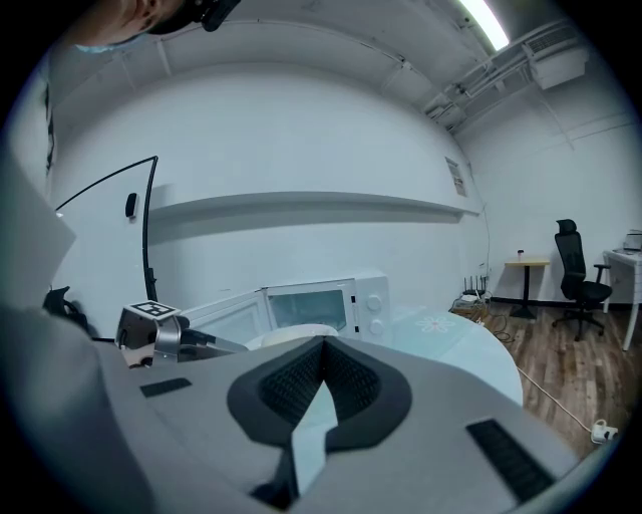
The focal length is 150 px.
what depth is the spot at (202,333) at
167 millimeters
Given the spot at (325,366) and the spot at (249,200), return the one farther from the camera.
The spot at (249,200)
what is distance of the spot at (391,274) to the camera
1196 millimeters
